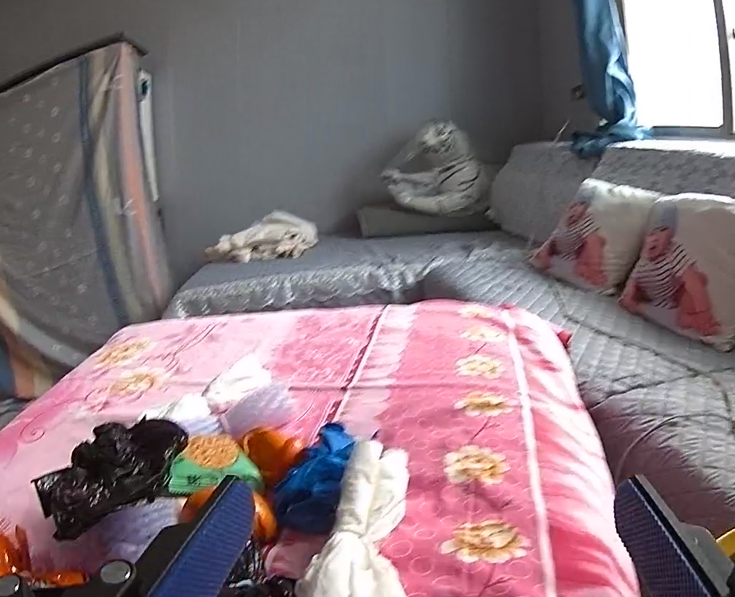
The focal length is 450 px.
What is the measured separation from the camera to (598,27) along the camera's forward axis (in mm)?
1564

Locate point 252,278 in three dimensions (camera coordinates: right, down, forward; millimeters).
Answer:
(-424, -79, 1608)

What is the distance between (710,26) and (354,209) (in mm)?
2075

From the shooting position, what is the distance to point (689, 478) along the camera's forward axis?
0.42 meters

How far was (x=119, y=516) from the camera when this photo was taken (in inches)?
9.22

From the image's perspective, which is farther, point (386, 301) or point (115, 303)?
point (115, 303)

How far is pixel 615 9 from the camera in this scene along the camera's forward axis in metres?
1.55

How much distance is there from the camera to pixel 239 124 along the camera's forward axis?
229.6cm

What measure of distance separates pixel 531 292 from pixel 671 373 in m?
0.55

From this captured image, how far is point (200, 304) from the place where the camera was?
1.54 meters

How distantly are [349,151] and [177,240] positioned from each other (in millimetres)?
1091

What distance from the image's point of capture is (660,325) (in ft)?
2.98

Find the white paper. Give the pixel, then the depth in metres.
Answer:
(356, 574), 0.188 metres

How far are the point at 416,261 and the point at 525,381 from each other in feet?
4.11

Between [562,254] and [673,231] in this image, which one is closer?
[673,231]

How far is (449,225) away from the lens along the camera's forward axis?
2.27 metres

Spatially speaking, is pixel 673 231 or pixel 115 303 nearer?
pixel 673 231

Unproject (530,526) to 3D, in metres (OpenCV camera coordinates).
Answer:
(0.104, 0.148, 0.249)
